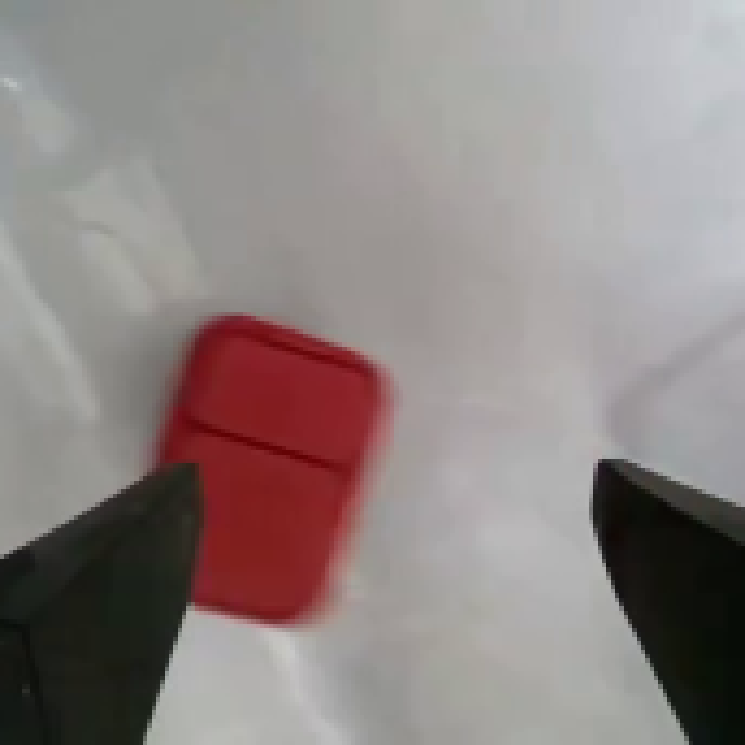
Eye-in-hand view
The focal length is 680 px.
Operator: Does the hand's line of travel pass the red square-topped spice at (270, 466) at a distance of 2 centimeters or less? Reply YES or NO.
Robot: NO
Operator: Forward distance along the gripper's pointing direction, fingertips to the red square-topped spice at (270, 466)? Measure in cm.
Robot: about 3.6 centimeters
